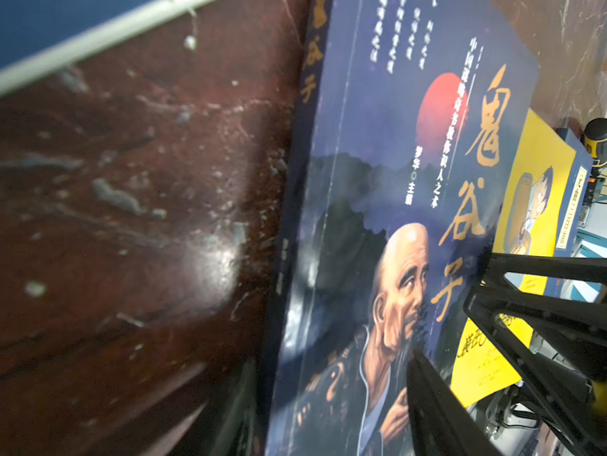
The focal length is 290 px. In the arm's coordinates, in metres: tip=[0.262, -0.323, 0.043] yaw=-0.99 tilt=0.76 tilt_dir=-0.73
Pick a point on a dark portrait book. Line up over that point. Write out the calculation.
Dark portrait book: at (390, 165)
Spot straight below the gripper: (325, 354)
Error right in the picture ≈ 0.031 m
Error up in the picture ≈ 0.058 m
Picture right, in the arm's axes = (cos(yaw), sin(yaw)) = (cos(-0.99), sin(-0.99)) = (0.549, -0.836)
Picture up, in the arm's axes = (-sin(yaw), cos(yaw)) = (0.836, 0.549)
Move = error right × picture right + error up × picture up = 0.031 × (0.549, -0.836) + 0.058 × (0.836, 0.549) = (0.066, 0.006) m
New position = tip + move = (0.262, -0.323) + (0.066, 0.006) = (0.328, -0.317) m
Length of the move = √(0.066² + 0.006²) = 0.066 m
Lined up to begin with (within 0.02 m)? 0.066 ≥ 0.02, so no
